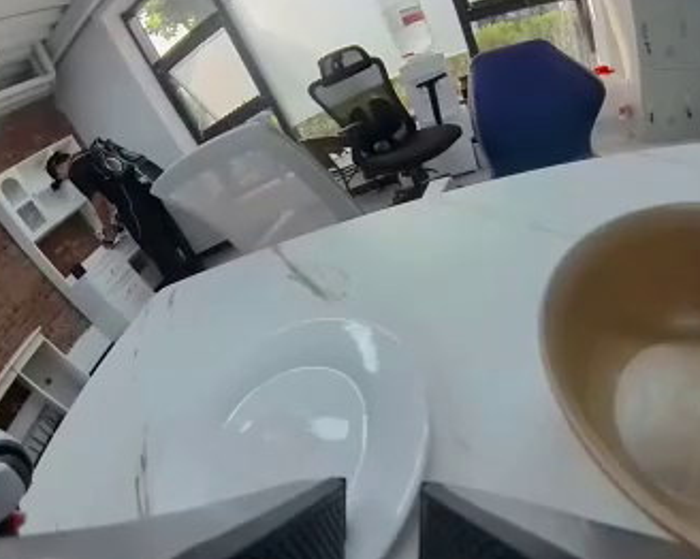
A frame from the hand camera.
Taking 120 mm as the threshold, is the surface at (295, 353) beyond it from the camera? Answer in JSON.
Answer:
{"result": true}
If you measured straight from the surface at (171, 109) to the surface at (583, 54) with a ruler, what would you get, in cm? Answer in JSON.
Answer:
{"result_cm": 358.2}
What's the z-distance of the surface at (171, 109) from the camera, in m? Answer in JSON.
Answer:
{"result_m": 2.815}
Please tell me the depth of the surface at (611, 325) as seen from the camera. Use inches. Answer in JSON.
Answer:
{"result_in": 3.4}
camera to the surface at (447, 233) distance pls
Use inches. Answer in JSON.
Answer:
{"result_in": 8.9}
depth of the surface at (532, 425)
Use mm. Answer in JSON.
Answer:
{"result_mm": 97}
